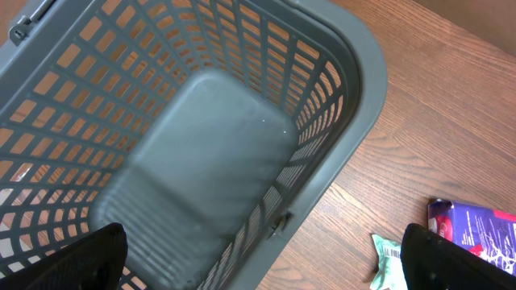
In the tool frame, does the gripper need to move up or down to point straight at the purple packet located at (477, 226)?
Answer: Down.
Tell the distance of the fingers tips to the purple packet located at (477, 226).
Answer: Approx. 43.7 cm.
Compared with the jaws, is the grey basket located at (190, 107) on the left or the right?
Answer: Left.
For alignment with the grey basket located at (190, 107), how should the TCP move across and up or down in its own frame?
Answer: Left: 12.4 cm, then down: 7.4 cm.
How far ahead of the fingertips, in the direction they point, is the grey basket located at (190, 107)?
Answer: Approx. 38.6 cm.
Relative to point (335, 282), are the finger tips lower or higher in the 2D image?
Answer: Higher.
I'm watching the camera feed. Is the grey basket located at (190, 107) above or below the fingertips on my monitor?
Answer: Above.
